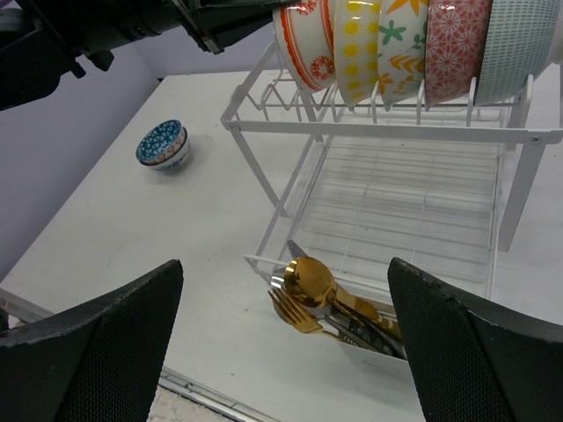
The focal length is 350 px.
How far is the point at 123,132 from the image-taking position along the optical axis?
35.82 inches

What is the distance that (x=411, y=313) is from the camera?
120 millimetres

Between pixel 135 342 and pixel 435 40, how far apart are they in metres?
0.25

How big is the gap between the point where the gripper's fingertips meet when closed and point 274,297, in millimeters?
161

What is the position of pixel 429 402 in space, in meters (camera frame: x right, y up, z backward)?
(0.044, -0.057, -0.105)

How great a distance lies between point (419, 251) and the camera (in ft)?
1.58

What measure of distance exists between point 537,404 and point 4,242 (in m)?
0.98

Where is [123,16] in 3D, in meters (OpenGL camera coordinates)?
(-0.138, 0.167, -0.285)

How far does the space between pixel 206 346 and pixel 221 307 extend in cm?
6.0

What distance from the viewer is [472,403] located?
0.266ft

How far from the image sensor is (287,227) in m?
0.57

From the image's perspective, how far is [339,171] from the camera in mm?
604

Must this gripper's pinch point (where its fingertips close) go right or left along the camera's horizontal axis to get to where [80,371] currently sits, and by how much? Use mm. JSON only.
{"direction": "left", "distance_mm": 44}

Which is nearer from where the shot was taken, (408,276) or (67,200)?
(408,276)

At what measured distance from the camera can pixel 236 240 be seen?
58.9 centimetres

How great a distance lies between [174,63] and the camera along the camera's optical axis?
100.7 centimetres

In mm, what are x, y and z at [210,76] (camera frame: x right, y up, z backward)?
(-211, 380, -935)

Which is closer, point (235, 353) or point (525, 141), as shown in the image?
point (525, 141)

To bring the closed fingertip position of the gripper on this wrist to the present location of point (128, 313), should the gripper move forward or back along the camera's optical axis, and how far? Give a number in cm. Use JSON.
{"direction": "back", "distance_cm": 5.2}

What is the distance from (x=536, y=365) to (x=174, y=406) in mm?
496

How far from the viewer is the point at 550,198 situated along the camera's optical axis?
1.527 feet

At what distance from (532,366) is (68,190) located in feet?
3.35

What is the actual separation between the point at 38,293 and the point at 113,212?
207mm

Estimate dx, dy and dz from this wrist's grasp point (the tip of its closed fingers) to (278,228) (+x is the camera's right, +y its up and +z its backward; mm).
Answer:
(-15, -1, -426)

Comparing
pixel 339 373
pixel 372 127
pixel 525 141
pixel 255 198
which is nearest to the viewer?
pixel 525 141

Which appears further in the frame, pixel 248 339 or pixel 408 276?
pixel 248 339

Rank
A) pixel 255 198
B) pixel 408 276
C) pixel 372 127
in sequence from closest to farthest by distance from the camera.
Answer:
pixel 408 276 < pixel 372 127 < pixel 255 198
